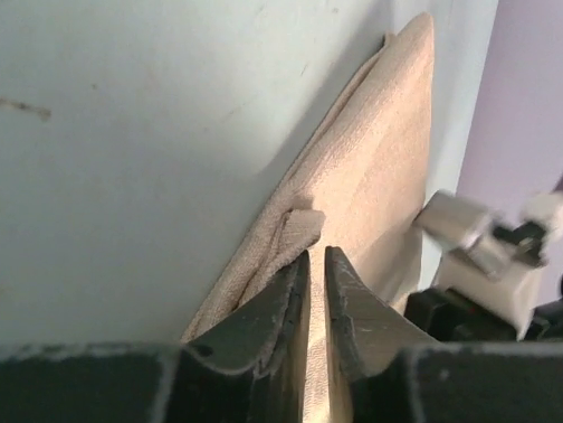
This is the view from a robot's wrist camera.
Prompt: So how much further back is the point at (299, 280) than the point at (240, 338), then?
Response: Around 3.8 centimetres

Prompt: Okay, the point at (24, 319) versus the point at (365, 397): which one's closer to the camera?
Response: The point at (365, 397)

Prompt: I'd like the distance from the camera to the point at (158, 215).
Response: Around 9.6 centimetres

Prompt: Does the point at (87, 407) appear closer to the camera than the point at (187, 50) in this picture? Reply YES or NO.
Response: YES

